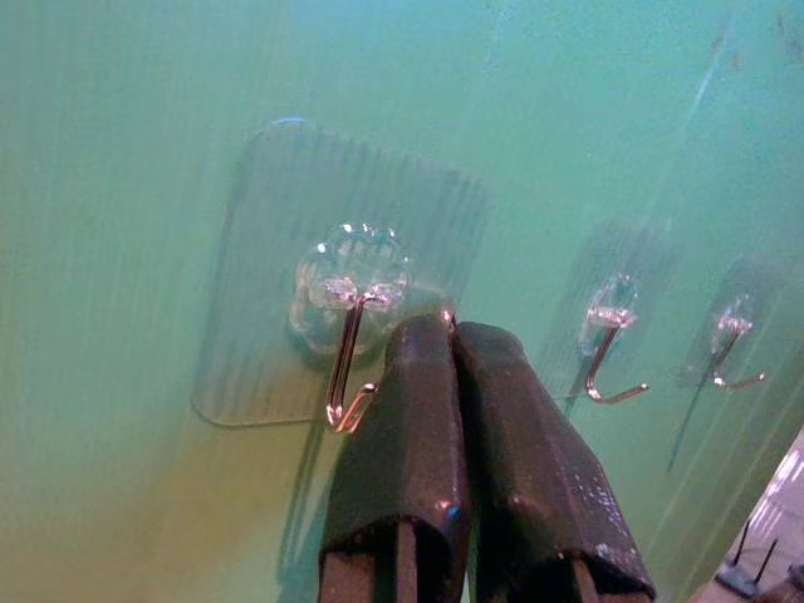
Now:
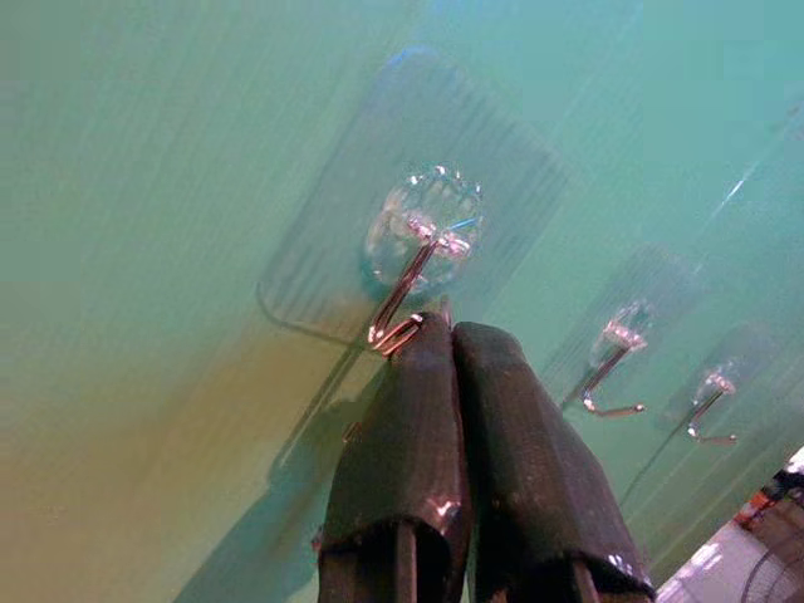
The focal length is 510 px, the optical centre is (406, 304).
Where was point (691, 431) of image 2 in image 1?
[718, 380]
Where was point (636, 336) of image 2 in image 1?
[623, 311]
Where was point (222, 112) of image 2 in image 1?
[86, 252]
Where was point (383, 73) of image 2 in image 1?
[246, 157]
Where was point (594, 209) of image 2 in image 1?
[530, 207]
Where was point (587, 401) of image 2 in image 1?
[591, 391]
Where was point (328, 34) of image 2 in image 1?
[170, 142]
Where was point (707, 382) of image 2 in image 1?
[720, 327]
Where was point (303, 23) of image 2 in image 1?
[139, 140]
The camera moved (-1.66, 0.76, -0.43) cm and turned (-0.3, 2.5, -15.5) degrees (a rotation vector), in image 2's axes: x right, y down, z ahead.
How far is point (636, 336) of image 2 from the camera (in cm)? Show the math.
In image 1: (623, 311)
Lens distortion: small
Corrected for the turn = (623, 311) rotated by (0.3, -2.5, 15.5) degrees = (588, 362)
Parallax in x = 588 - 636 = -48 px
Pixels from centre = 588 - 406 = 182 px
Depth = (focal length * move right - pixels from centre * move ahead) / parallax = (510 * (-1.66) - 182 * (-0.43)) / (-48) = (-846.6 - (-78.26)) / (-48) = -768.34 / (-48) = 16.0 cm
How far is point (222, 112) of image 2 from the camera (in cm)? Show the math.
In image 1: (86, 252)
Lens distortion: small
Corrected for the turn = (86, 252) rotated by (0.3, -2.5, 15.5) degrees = (81, 159)
Parallax in x = 81 - 222 = -141 px
Pixels from centre = 81 - 406 = -325 px
Depth = (focal length * move right - pixels from centre * move ahead) / parallax = (510 * (-1.66) - (-325) * (-0.43)) / (-141) = (-846.6 - 139.75) / (-141) = -986.35 / (-141) = 7.0 cm
